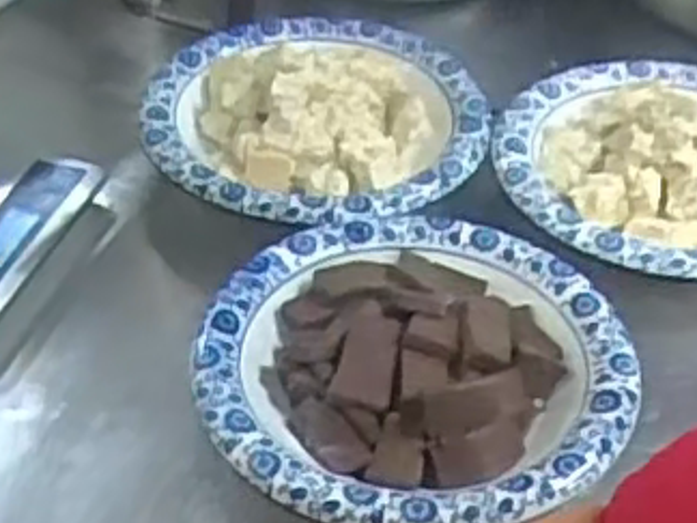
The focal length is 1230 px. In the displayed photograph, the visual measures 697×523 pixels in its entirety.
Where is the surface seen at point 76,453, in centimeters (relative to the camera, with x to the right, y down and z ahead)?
(-13.6, 9.6, 60.5)

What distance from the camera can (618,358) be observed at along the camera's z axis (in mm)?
613

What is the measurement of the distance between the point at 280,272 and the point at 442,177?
125 mm

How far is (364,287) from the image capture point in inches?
25.50

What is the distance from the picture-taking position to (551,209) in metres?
0.699

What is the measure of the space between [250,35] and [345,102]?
12.3 cm

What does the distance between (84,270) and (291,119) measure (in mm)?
154

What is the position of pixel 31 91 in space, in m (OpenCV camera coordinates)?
(-0.244, -0.130, 0.939)

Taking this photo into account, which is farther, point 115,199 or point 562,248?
point 115,199

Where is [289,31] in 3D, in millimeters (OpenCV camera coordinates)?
(-41, -159, 855)

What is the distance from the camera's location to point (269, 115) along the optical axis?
0.754 meters

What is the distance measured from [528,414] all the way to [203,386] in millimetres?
157

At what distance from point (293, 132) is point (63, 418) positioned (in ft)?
0.762

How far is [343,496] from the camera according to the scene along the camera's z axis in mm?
536

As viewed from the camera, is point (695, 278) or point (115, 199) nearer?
point (695, 278)

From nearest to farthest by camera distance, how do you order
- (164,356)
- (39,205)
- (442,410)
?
(442,410) < (164,356) < (39,205)

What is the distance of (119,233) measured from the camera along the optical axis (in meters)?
0.734

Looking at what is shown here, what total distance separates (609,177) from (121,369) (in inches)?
11.85

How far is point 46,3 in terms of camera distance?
96.0 cm

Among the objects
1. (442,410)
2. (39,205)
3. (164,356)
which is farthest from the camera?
(39,205)

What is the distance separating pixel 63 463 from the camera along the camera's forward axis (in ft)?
1.961

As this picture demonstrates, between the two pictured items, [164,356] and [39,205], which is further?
[39,205]

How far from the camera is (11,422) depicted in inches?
24.33
